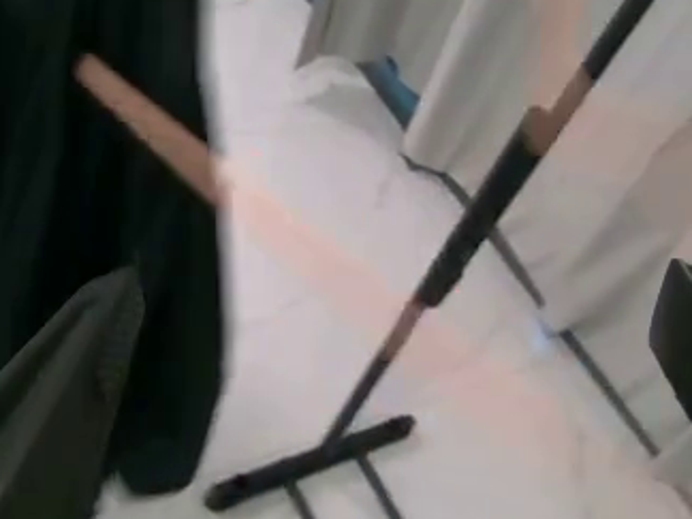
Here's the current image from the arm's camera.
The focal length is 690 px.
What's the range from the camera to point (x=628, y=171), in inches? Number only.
56.4
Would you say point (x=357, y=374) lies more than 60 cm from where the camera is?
Yep
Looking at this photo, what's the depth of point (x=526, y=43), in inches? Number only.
62.6
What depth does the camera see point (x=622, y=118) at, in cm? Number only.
145.4
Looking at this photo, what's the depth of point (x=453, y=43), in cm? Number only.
160.5
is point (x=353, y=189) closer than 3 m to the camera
Yep
